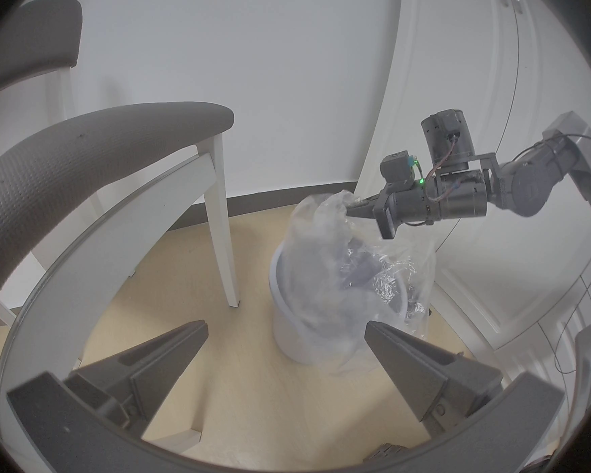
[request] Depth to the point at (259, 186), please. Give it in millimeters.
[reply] 711 mm
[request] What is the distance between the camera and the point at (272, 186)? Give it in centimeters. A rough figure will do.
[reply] 74 cm
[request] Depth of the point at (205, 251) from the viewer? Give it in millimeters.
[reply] 555 mm
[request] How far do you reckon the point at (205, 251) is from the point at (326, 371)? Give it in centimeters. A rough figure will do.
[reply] 52 cm
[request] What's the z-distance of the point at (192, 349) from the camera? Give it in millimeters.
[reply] 72 mm
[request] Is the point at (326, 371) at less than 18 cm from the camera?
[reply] no
